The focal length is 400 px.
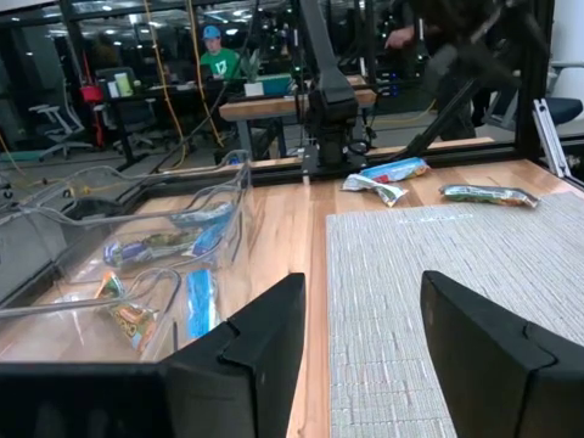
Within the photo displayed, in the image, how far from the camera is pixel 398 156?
74.6 cm

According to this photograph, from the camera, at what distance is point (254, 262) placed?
0.491m

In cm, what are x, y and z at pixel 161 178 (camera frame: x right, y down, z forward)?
(-26.2, -8.2, 82.6)

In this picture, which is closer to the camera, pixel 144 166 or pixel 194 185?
pixel 194 185

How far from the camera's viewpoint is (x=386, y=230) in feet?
1.679

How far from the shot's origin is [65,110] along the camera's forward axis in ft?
14.944

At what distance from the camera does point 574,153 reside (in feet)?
2.258

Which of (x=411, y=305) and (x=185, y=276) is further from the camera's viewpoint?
(x=185, y=276)

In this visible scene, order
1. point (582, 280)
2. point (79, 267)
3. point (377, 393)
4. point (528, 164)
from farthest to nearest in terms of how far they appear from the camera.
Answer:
1. point (528, 164)
2. point (79, 267)
3. point (582, 280)
4. point (377, 393)

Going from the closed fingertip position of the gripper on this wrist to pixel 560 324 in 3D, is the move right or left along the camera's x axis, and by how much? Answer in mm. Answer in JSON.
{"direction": "right", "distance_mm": 205}

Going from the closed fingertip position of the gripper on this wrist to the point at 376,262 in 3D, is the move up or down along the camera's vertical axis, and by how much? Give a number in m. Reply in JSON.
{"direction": "down", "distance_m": 0.029}

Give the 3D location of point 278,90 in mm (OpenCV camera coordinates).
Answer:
(-71, -702, 2179)

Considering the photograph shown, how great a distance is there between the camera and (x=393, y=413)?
0.864ft

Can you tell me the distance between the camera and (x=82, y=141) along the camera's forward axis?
4673 millimetres

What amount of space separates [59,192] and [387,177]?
0.517 metres

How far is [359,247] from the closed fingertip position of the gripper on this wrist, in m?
0.379

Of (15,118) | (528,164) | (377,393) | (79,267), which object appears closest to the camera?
(377,393)

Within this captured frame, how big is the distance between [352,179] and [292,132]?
2529 mm

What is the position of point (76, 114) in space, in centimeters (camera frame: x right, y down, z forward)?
(-235.1, -114.0, 455.2)

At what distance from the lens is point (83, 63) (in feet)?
13.728

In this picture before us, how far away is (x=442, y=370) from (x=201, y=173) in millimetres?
770

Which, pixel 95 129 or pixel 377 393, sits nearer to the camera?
pixel 377 393

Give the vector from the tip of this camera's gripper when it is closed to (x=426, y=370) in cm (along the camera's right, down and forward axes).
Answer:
(8.2, 9.6, 18.3)

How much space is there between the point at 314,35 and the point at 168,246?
1.413 ft

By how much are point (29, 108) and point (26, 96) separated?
0.414 ft

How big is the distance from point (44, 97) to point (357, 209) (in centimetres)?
495.8

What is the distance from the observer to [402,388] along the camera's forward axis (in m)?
0.280
